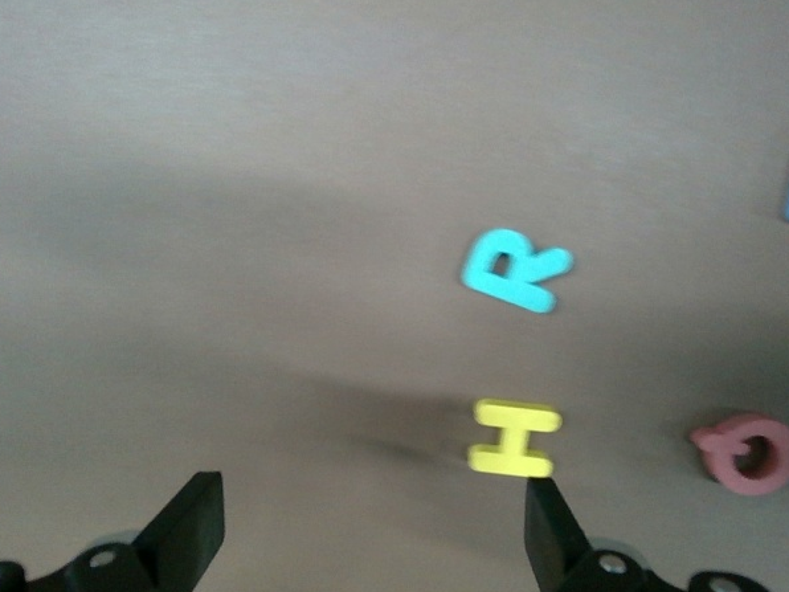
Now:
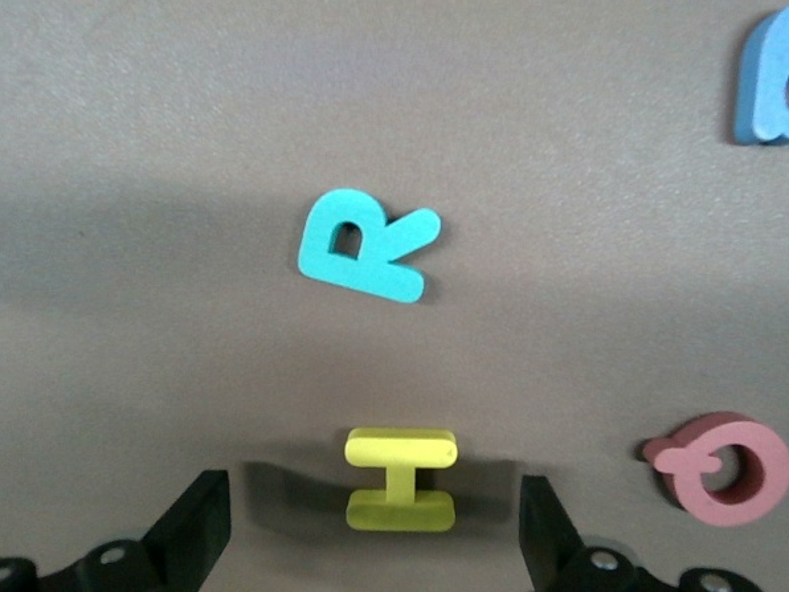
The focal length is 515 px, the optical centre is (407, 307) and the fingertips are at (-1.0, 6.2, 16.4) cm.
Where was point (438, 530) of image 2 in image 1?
[538, 476]
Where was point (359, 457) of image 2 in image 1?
[485, 418]
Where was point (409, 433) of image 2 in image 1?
[525, 405]
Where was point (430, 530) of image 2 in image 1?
[532, 476]
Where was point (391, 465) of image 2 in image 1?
[508, 426]
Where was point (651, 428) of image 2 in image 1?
[699, 418]
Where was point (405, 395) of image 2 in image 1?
[523, 376]
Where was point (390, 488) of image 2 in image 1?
[505, 443]
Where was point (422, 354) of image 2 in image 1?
[542, 349]
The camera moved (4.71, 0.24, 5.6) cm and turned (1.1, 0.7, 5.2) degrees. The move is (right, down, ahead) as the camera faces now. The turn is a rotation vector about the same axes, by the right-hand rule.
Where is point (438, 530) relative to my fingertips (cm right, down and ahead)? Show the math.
Match in image 1: (538, 476)
Lens distortion: small
Without the rotation = (538, 476) rotated by (-1.1, -0.7, -5.2) degrees = (547, 474)
Shift in x = 547 - 438 = 109 px
Pixels from centre = 547 - 407 = 140 px
Depth = (focal length * move right - pixels from centre * move ahead) / shift = (515 * 4.71 - 140 * 5.6) / 109 = (2425.65 - 784) / 109 = 1641.65 / 109 = 15.1 cm
Right of the camera = (x - centre x) * depth / focal length = (438 - 407) * 15.1 / 515 = 0.9 cm
Down from the camera = (y - centre y) * depth / focal length = (530 - 307) * 15.1 / 515 = 6.5 cm
From the fingertips = (right, down, depth) - fingertips = (0.9, 6.5, 15.1) - (-1.0, 6.2, 16.4) = (1.9, 0.3, -1.3) cm
Would closing now pinch that exact spot? yes
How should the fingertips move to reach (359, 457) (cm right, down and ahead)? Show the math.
Match in image 1: (485, 418)
Lens distortion: small
Without the rotation = (485, 418) rotated by (-1.1, -0.7, -5.2) degrees = (489, 421)
Shift in x = 489 - 359 = 130 px
Pixels from centre = 489 - 407 = 82 px
Depth = (focal length * move right - pixels from centre * move ahead) / shift = (515 * 4.71 - 82 * 5.6) / 130 = (2425.65 - 459.2) / 130 = 1966.45 / 130 = 15.1 cm
Right of the camera = (x - centre x) * depth / focal length = (359 - 407) * 15.1 / 515 = -1.4 cm
Down from the camera = (y - centre y) * depth / focal length = (457 - 307) * 15.1 / 515 = 4.4 cm
From the fingertips = (right, down, depth) - fingertips = (-1.4, 4.4, 15.1) - (-1.0, 6.2, 16.4) = (-0.4, -1.8, -1.3) cm
Would closing now pinch that exact spot? no
